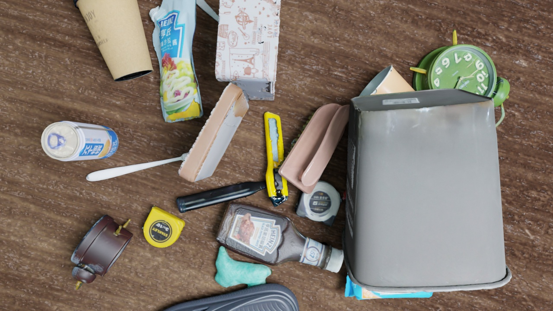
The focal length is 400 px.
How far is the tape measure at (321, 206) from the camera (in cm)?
63.3
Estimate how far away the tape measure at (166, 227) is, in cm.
63.0
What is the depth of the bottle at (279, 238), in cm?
61.8
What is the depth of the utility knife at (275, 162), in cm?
62.6
